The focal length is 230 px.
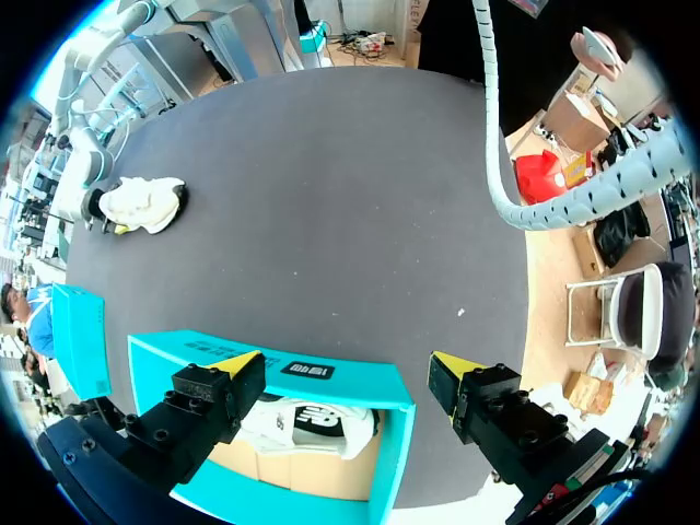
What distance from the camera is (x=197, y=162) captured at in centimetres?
39.9

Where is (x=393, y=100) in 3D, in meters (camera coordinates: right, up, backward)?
(0.095, 0.350, -0.383)

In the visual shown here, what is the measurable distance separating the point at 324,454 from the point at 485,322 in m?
0.33

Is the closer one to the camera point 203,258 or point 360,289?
point 360,289

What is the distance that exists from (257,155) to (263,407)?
417 mm

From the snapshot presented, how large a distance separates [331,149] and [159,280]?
0.43 meters

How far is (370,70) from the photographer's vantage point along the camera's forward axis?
40.5 centimetres

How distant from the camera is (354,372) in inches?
10.11

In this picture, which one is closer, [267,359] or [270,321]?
[267,359]

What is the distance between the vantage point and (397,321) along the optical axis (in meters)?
0.32

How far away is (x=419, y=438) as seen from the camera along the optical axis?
0.934ft

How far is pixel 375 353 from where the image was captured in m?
0.31

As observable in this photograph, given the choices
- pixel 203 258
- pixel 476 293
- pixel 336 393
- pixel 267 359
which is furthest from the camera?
pixel 203 258

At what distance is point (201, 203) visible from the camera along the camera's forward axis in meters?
0.38

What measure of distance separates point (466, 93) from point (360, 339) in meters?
0.58

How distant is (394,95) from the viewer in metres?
0.39

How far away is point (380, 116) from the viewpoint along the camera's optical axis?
0.38 m

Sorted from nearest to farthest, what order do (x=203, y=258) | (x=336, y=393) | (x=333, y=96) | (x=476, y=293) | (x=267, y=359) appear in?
(x=336, y=393)
(x=267, y=359)
(x=476, y=293)
(x=203, y=258)
(x=333, y=96)

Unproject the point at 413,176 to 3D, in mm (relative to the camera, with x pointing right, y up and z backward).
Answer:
(109, 151, -351)

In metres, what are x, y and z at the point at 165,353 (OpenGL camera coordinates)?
(-0.213, -0.101, -0.195)

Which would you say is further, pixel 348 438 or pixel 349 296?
pixel 349 296

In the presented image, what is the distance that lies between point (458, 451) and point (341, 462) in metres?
0.20

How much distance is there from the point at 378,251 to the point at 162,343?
13.27 inches
